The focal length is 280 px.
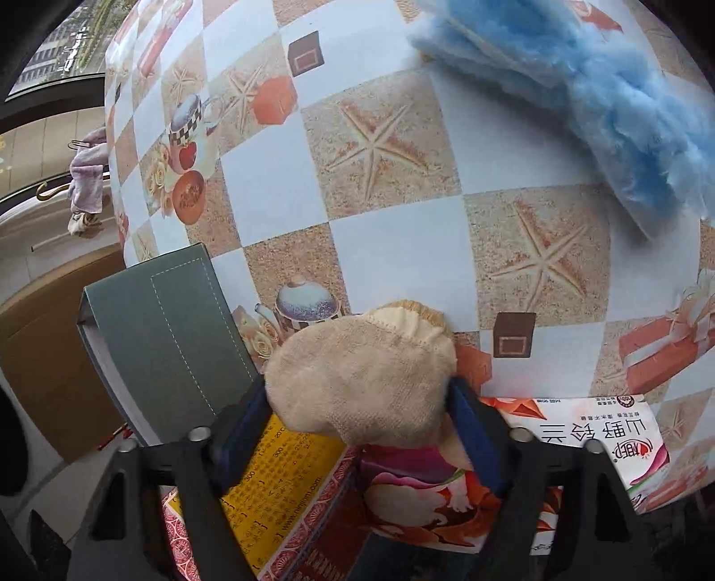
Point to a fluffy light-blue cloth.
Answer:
[617,107]

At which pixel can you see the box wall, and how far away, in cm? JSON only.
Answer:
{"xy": [179, 331], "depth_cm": 15.4}

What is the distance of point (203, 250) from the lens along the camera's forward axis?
0.180 meters

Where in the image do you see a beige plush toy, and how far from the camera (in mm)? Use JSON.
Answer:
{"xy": [362, 380], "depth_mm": 96}

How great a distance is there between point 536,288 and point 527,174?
0.161 ft

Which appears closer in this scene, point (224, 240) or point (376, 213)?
point (376, 213)

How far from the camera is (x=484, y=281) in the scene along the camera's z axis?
113 millimetres

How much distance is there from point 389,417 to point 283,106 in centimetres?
15.5

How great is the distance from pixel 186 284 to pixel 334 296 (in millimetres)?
108

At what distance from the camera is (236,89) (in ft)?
0.385

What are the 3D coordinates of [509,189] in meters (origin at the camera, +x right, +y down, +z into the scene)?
(0.060, -0.047, 0.093)

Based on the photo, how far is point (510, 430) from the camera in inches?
2.78

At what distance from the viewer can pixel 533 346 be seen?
0.372 feet

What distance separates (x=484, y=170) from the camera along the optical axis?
94mm

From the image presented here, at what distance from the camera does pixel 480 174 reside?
0.314ft

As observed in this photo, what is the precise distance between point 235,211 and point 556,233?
0.175 m

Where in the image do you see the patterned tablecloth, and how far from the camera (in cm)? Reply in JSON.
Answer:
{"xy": [393, 250], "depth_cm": 12.5}

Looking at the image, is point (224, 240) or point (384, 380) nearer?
point (384, 380)

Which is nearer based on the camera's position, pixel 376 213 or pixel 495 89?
pixel 495 89

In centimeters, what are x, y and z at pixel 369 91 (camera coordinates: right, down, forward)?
(0.4, -9.6, 9.7)

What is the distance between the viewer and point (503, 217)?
0.099 metres
